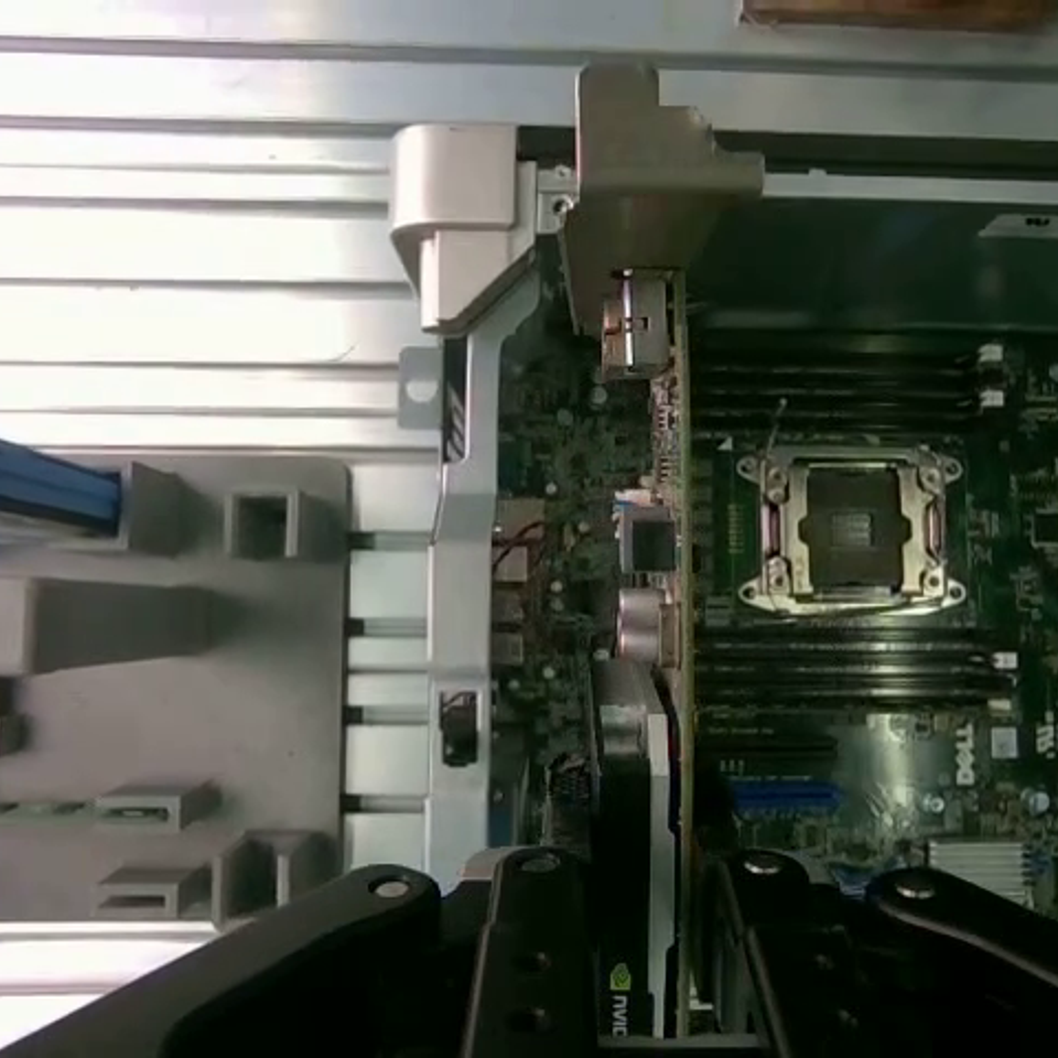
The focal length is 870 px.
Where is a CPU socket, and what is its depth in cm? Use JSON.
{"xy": [849, 516], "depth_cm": 38.7}
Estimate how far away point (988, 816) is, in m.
0.382
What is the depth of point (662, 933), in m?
0.129
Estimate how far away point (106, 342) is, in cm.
40.6
